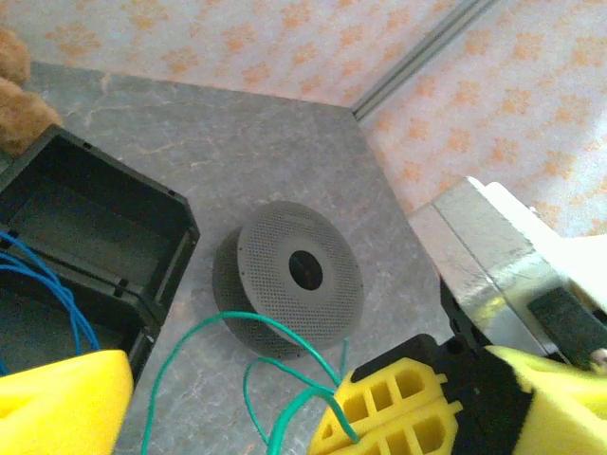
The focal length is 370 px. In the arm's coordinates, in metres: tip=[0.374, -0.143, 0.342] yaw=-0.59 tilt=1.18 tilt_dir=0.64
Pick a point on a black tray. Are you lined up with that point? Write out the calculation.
Black tray: at (117, 234)
Where the gripper would land, going straight down: (65, 449)
Error right in the picture ≈ -0.015 m (measured in the arm's xy plane; from this camera angle, the point appears right of the landing spot)
Error up in the picture ≈ 0.207 m
Picture right, in the arm's axes = (cos(yaw), sin(yaw)) = (cos(-0.59), sin(-0.59)) = (0.831, -0.556)
Picture up, in the arm's axes = (-sin(yaw), cos(yaw)) = (0.556, 0.831)
Move = error right × picture right + error up × picture up = -0.015 × (0.831, -0.556) + 0.207 × (0.556, 0.831) = (0.103, 0.180) m
Goal = tip + move = (0.374, -0.143) + (0.103, 0.180) = (0.477, 0.037) m
Distance to move = √(0.103² + 0.180²) = 0.207 m
Lined up (within 0.02 m)? 0.207 ≥ 0.02, so no
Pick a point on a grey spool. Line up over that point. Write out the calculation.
Grey spool: at (285, 267)
Where the gripper would land, going straight down: (65, 449)
Error right in the picture ≈ 0.170 m
Error up in the picture ≈ 0.197 m
Picture right, in the arm's axes = (cos(yaw), sin(yaw)) = (cos(-0.59), sin(-0.59)) = (0.831, -0.556)
Picture up, in the arm's axes = (-sin(yaw), cos(yaw)) = (0.556, 0.831)
Move = error right × picture right + error up × picture up = 0.170 × (0.831, -0.556) + 0.197 × (0.556, 0.831) = (0.251, 0.069) m
Goal = tip + move = (0.374, -0.143) + (0.251, 0.069) = (0.625, -0.074) m
Distance to move = √(0.251² + 0.069²) = 0.260 m
Lined up to begin with (within 0.02 m)? 0.260 ≥ 0.02, so no
